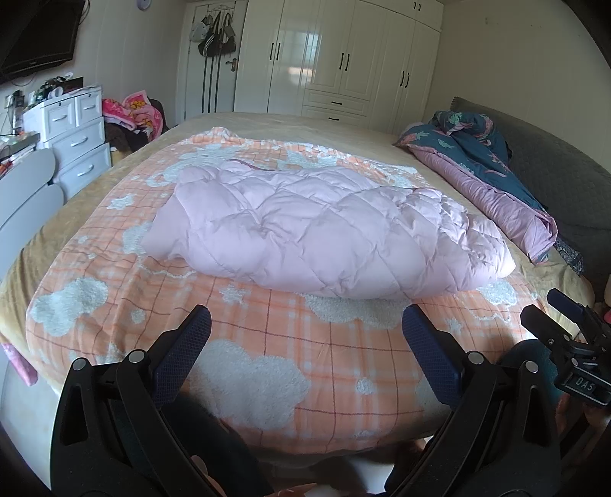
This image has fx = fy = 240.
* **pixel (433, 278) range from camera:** 0.271 m
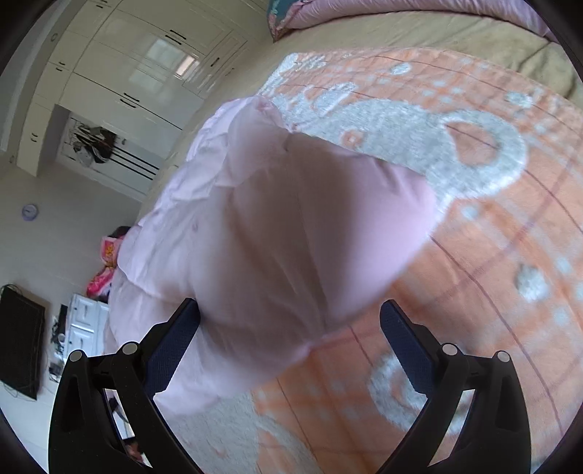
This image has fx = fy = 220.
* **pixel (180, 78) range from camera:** 1.624 m
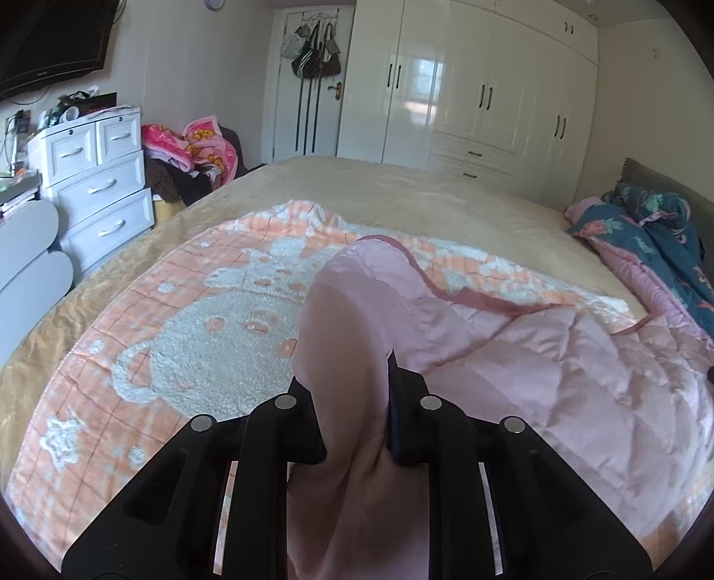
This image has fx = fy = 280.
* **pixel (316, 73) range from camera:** 2.167 m
